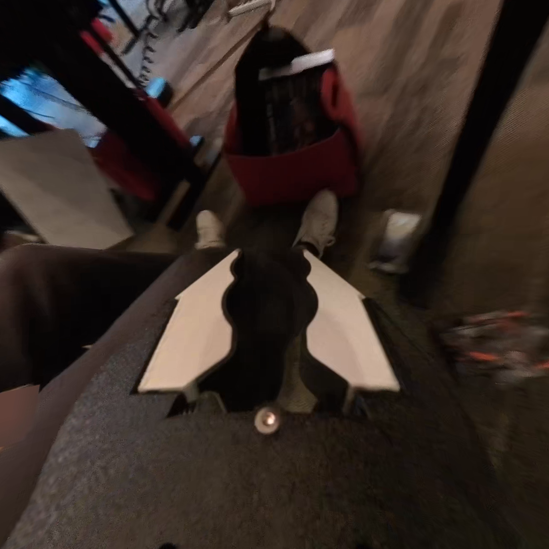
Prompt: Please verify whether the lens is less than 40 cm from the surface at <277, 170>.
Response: No

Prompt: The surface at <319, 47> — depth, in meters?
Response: 1.197 m

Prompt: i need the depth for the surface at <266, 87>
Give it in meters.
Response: 0.713 m

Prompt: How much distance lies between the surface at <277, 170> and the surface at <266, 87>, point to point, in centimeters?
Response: 26.5 cm

